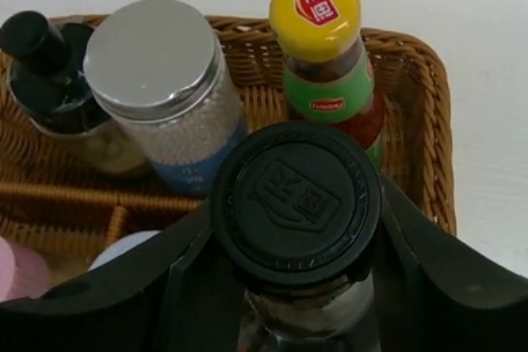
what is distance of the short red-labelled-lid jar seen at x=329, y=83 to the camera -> roughly 209 millimeters
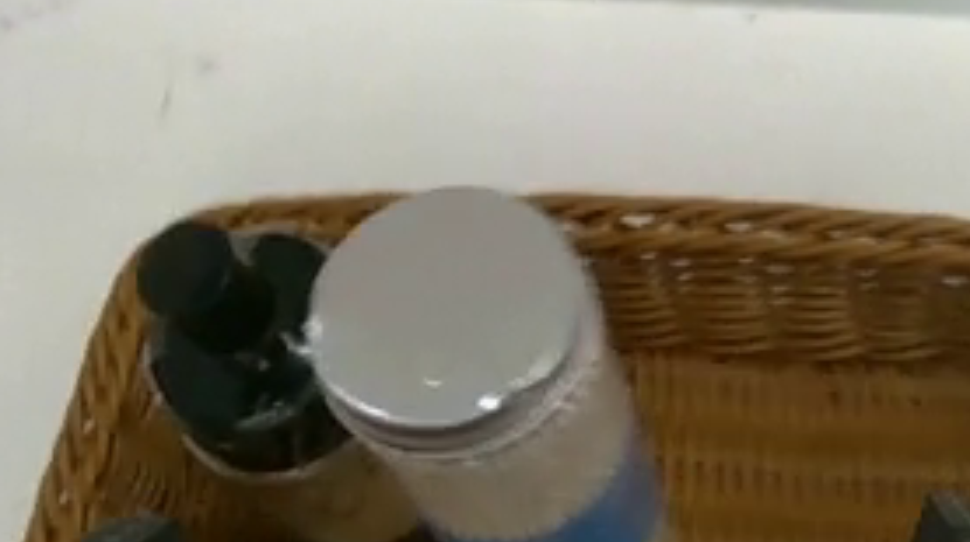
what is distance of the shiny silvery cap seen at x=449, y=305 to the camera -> roughly 280 millimeters
